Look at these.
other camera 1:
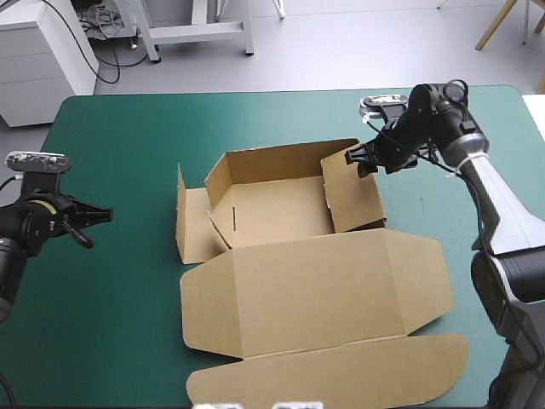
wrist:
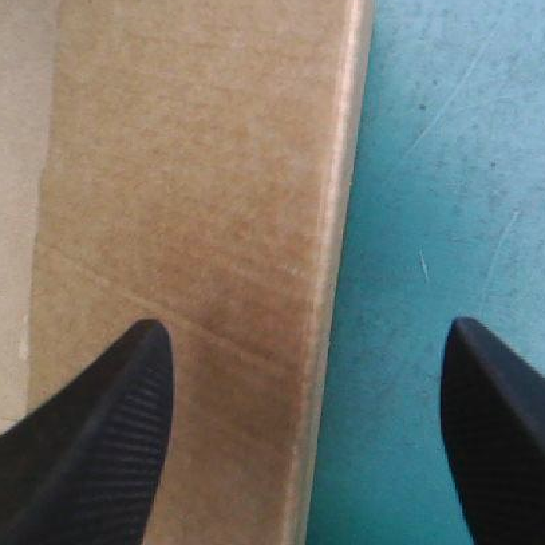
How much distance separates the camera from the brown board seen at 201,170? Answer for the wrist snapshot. Roughly 0.152 meters.
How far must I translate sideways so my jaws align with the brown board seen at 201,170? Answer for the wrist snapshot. 0.023 meters left.
